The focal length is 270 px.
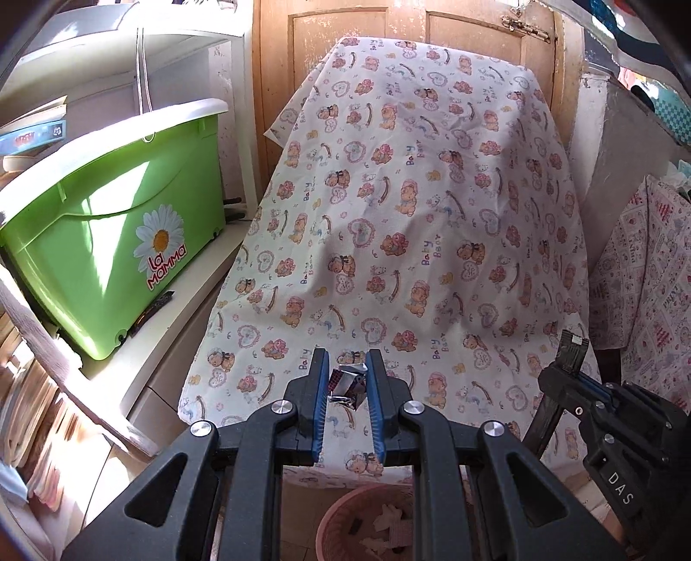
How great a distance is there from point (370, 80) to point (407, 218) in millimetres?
241

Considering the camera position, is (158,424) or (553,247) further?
(553,247)

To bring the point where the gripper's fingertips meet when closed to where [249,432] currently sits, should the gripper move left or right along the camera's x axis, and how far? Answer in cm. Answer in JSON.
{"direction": "left", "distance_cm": 2.7}

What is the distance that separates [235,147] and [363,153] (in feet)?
1.051

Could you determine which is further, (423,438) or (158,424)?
(158,424)

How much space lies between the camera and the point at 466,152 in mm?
306

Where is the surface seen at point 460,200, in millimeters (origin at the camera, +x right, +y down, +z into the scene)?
(142, -107, 290)

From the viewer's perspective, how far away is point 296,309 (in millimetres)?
353

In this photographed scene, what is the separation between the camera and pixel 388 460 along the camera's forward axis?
0.215 ft

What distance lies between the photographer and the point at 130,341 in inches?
11.64

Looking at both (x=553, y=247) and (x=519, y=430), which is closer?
(x=519, y=430)

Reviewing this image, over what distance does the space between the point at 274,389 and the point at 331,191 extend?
10.70 inches

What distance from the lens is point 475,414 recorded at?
256 millimetres

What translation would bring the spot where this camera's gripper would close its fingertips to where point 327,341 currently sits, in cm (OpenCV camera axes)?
(-2.2, 3.5, 21.0)

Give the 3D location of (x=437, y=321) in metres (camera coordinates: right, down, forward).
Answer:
(0.123, 0.044, 0.335)

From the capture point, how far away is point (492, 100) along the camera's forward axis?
0.303m

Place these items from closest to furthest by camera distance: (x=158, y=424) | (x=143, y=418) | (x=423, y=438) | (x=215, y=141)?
(x=423, y=438)
(x=143, y=418)
(x=158, y=424)
(x=215, y=141)

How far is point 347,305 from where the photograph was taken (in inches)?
14.06

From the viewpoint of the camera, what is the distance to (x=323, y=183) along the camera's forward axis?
362mm

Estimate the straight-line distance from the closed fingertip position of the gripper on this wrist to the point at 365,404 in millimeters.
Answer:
172

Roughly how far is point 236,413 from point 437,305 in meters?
0.278

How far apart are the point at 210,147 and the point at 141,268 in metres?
0.248

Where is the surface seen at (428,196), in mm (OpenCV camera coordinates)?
(101, -110, 293)

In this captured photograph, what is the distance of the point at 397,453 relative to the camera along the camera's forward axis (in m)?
0.065

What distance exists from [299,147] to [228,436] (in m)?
0.420

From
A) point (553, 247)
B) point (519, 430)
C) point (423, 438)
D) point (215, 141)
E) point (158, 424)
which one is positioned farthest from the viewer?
point (215, 141)

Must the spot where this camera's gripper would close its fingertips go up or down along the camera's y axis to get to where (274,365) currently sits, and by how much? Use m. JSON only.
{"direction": "down", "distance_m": 0.061}
